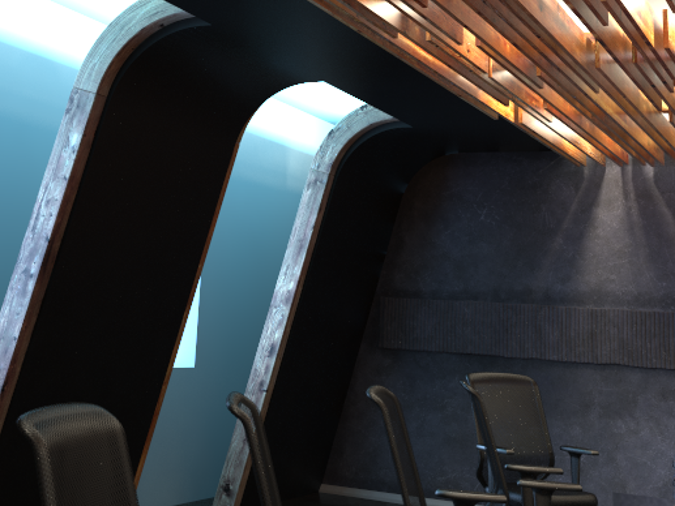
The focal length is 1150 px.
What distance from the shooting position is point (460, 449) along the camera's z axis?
34.6ft

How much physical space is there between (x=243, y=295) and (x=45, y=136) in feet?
10.6

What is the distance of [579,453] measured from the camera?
7.68m

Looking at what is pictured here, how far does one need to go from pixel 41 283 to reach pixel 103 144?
851mm

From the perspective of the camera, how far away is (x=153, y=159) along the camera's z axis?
7.04m

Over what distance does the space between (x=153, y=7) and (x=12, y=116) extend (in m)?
1.74

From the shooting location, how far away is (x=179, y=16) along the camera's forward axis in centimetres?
625

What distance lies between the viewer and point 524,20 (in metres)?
5.45

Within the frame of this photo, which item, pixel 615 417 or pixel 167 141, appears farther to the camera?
pixel 615 417

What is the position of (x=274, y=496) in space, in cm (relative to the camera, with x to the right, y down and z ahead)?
(-21, 76, 391)

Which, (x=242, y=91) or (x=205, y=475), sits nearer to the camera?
(x=242, y=91)

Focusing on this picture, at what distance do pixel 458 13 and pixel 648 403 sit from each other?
5.42 metres

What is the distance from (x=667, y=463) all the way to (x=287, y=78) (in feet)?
15.2

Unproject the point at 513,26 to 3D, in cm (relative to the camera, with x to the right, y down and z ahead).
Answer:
(87, -110, 560)

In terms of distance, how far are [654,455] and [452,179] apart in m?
2.78

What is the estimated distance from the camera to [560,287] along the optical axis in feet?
33.8

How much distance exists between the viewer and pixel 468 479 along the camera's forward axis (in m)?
10.5

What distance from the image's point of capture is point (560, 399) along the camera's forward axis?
33.6 ft

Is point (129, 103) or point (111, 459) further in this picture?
point (129, 103)

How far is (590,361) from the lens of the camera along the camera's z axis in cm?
1014

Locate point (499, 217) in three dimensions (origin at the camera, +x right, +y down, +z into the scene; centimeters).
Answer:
(144, -33, 1054)

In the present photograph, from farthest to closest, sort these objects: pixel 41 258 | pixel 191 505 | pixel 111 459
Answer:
pixel 191 505 > pixel 41 258 > pixel 111 459

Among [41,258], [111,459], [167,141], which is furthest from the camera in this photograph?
[167,141]
